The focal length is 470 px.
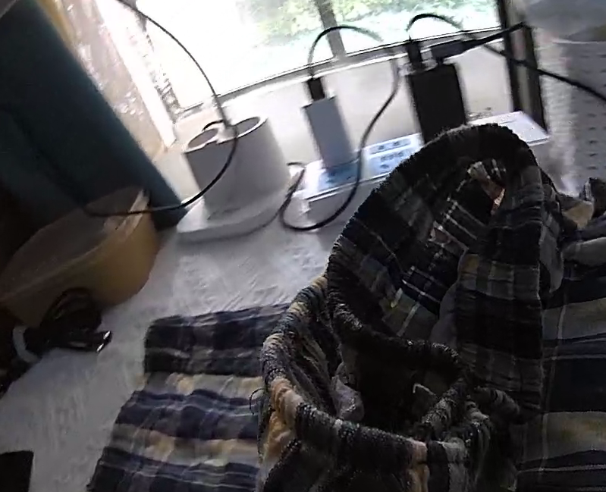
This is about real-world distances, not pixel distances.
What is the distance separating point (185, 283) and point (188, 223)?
0.080 m

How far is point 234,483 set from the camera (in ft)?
0.586

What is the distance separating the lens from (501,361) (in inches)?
4.12

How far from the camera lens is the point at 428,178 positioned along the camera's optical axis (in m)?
0.117

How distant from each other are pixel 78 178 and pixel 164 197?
0.094 meters

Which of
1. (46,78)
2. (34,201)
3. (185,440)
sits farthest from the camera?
(34,201)

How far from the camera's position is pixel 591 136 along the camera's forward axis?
9.43 inches

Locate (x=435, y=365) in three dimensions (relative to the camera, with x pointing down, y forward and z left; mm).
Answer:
(27, 99, -30)

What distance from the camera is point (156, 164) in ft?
1.400

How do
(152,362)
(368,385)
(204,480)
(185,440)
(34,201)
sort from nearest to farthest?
(368,385), (204,480), (185,440), (152,362), (34,201)

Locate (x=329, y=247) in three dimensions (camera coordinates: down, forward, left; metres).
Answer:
(0.001, 0.335, -0.019)

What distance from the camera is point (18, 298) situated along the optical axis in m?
0.356

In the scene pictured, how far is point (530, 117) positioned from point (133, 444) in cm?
39.6

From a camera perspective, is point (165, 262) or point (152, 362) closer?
point (152, 362)

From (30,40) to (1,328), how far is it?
0.818 ft

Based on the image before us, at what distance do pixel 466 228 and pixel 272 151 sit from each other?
1.021ft

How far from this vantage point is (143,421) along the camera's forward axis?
0.804 feet

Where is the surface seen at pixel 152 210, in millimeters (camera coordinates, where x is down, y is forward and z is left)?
(-35, 403, 134)

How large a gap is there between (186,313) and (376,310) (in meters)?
0.249

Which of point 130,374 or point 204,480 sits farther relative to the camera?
point 130,374

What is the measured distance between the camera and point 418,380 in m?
0.099

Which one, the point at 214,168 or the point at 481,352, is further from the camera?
the point at 214,168

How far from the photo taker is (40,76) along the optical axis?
0.346 metres
